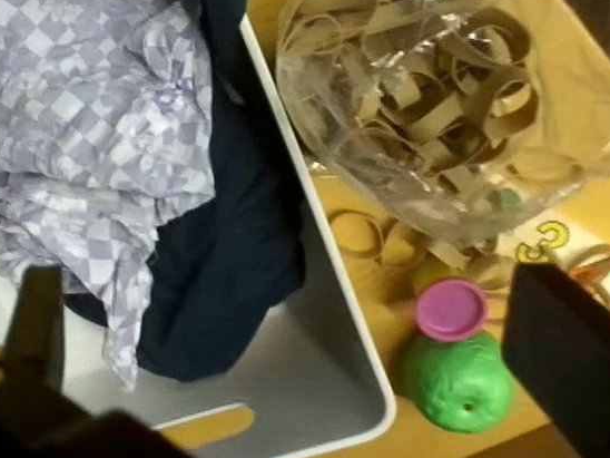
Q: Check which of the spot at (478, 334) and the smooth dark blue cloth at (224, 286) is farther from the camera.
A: spot at (478, 334)
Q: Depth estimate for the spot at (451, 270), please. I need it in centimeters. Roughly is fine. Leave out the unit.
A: 65
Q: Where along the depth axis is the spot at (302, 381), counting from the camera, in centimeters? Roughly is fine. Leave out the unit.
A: 58
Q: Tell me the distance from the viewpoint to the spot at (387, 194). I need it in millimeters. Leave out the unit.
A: 459
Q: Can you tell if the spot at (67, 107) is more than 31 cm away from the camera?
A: yes
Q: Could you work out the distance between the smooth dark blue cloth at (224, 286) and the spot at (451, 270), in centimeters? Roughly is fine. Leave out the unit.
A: 22
